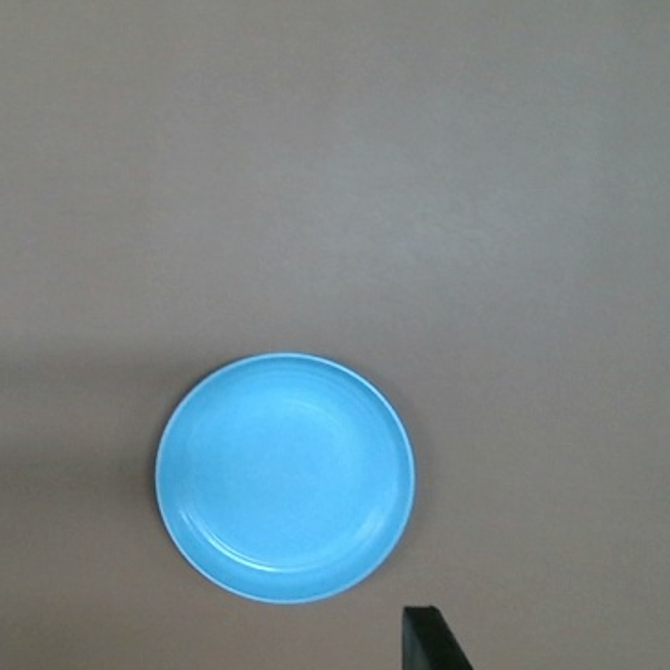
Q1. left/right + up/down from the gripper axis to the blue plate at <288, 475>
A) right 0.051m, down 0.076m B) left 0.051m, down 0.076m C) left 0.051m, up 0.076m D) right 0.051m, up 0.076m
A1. A

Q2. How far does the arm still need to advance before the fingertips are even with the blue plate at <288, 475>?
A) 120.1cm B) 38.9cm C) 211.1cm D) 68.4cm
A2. B

